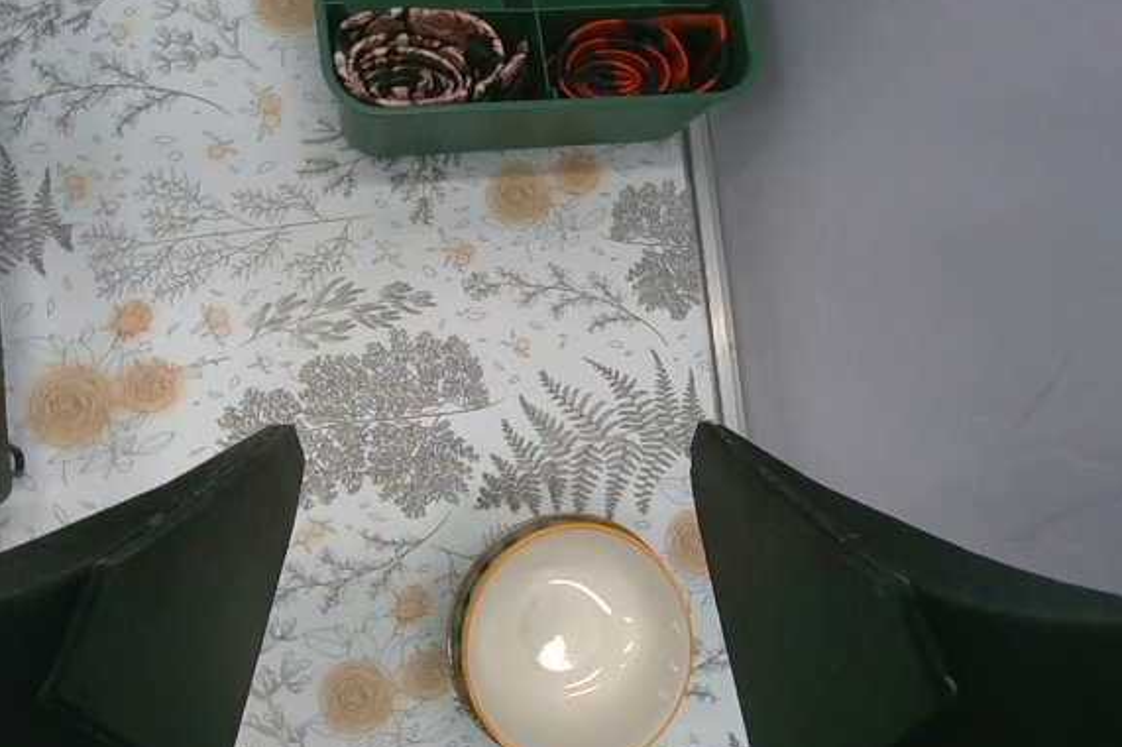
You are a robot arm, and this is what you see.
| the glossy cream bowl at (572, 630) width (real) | 12 cm |
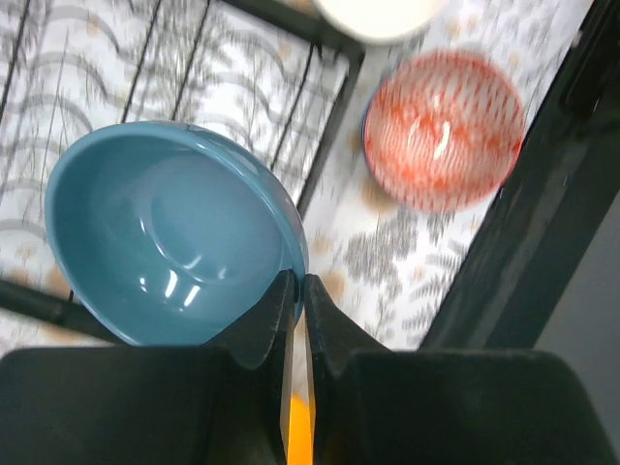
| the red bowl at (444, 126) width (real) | 12 cm |
